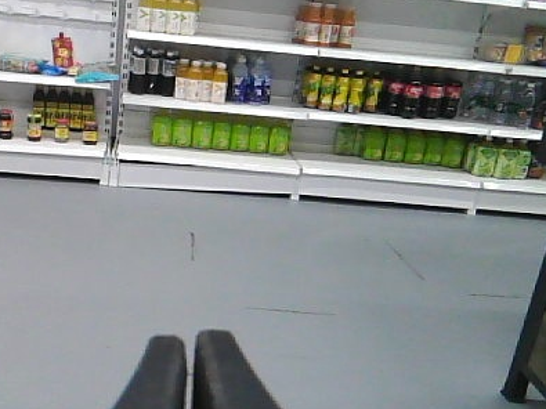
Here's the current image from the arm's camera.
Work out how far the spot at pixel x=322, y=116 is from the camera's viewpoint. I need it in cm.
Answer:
Depth: 326.9 centimetres.
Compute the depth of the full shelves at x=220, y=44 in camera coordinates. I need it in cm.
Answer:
Maybe 306.9 centimetres.
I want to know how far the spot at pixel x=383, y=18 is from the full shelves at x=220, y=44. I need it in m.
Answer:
~0.905 metres
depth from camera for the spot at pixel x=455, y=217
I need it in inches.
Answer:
Approximately 133.8 inches.
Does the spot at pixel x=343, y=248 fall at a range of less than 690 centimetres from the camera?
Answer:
Yes
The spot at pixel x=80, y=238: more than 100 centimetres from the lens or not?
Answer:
Yes
